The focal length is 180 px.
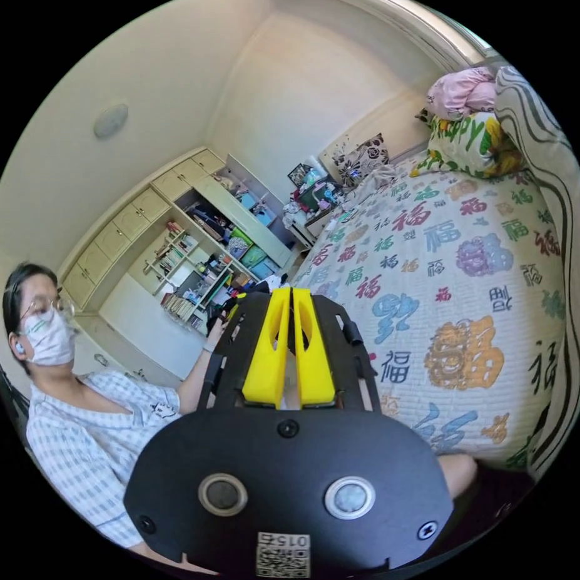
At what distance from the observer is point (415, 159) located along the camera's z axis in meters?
1.052

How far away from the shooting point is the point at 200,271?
2703 millimetres

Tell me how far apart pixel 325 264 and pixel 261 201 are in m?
2.562

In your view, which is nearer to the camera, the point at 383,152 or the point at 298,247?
the point at 383,152

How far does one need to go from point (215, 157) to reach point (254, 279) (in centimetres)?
234.5

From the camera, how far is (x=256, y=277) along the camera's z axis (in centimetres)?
277.2

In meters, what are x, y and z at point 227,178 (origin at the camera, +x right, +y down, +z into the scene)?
(-1.126, -1.996, 2.709)

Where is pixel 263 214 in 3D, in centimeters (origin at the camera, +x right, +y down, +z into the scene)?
(-48.7, -138.2, 307.9)

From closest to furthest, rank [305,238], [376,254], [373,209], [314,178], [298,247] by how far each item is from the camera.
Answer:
1. [376,254]
2. [373,209]
3. [314,178]
4. [305,238]
5. [298,247]

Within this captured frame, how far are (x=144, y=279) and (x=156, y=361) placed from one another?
4.571 feet

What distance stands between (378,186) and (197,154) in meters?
2.994

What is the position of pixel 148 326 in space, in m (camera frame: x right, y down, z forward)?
(-2.366, 0.592, 2.368)

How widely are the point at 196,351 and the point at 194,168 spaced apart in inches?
122.46

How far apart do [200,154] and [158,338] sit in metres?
3.263

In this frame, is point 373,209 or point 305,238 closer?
point 373,209

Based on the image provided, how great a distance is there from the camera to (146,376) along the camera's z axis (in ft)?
5.792

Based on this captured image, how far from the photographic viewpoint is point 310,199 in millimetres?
2099

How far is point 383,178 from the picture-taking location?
1.191 metres

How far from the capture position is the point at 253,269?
2.846 meters

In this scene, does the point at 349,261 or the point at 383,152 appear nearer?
the point at 349,261

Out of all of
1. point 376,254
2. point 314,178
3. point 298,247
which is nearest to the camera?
point 376,254

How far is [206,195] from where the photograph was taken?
2442 millimetres

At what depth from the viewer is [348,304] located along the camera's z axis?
0.626 metres
